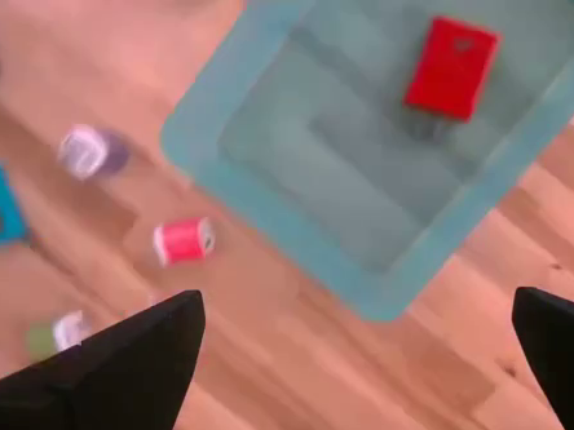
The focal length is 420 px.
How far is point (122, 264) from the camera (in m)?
0.34
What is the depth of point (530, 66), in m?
0.29
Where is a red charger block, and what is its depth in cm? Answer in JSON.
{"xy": [462, 45], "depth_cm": 27.0}
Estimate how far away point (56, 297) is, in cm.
35.6
